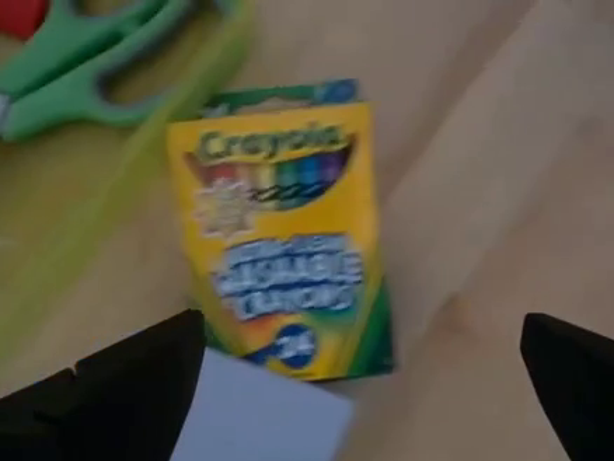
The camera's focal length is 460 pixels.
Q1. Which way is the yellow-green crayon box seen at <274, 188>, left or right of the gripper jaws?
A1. left

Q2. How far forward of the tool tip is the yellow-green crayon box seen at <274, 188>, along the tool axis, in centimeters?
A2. 6 cm

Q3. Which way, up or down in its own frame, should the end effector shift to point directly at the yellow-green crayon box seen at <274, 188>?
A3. up

